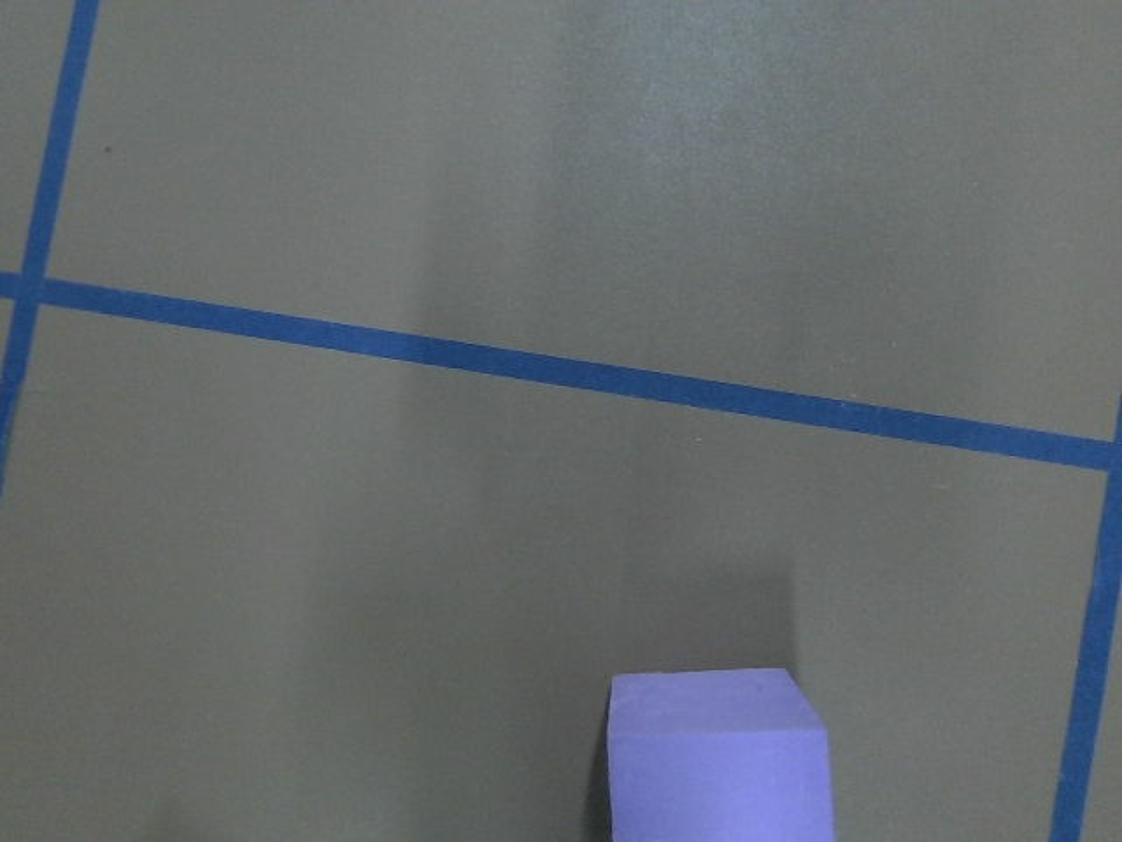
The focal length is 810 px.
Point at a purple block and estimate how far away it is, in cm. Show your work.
Location: (719, 755)
Opposite edges: (609, 755), (826, 755)
Apparent size = 826 - 609 = 217 px
Physical size ≈ 6.0 cm
Distance from the camera = focal length × physical size / apparent size = 810 × 6.0 / 217 = 22.4 cm
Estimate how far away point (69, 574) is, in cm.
30.0
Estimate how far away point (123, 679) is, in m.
0.298
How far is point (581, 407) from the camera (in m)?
0.288
